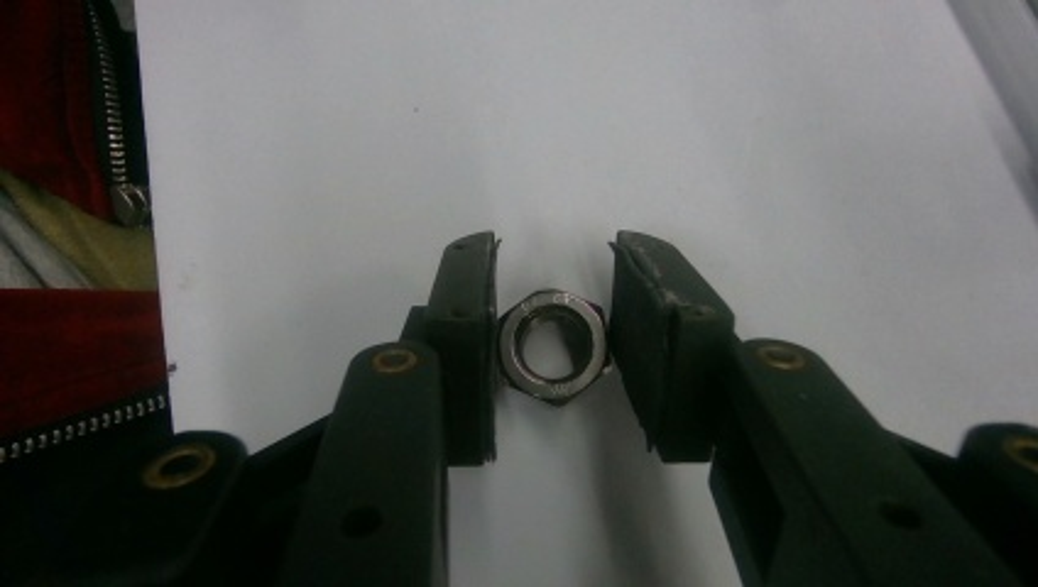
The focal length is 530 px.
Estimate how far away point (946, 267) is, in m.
0.107
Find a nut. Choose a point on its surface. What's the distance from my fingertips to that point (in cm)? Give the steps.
Where the fingertips would meet: at (560, 324), depth ≈ 11.2 cm
Nut: at (552, 306), depth ≈ 9.1 cm
Forward = object depth - fingertip depth = 9.1 - 11.2 = -2.1 cm
Right of the fingertips ≈ -0.3 cm
Down from the fingertips ≈ -0.4 cm
Distance = sqrt(forward^2 + right^2 + down^2) = sqrt((-2.1)^2 + (-0.3)^2 + (-0.4)^2) = 2.2 cm
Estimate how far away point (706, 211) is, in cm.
11.5
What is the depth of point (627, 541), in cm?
10.1
